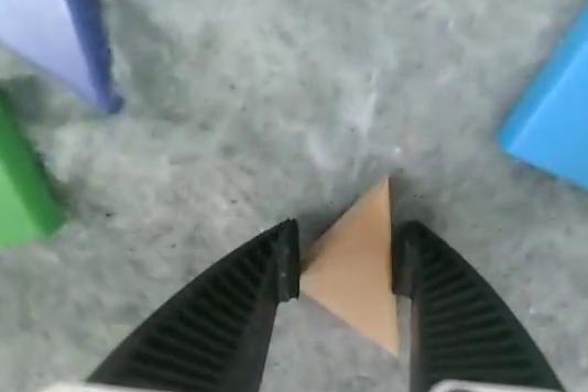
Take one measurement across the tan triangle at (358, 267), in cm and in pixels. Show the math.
Physical size ≈ 2.3 cm
Endpoints: (301, 271), (391, 265)
Apparent size = sqrt((391 - 301)^2 + (271 - 265)^2) = 90 px
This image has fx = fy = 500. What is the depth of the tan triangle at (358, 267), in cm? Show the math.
Distance from the camera = focal length * physical size / apparent size = 500 * 2.3 / 90 = 12.8 cm
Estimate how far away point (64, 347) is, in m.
0.144
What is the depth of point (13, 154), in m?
0.113
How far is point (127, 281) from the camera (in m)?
0.133
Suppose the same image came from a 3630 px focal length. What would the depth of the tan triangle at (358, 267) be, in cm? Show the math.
Distance from the camera = focal length * physical size / apparent size = 3630 * 2.3 / 90 = 92.8 cm
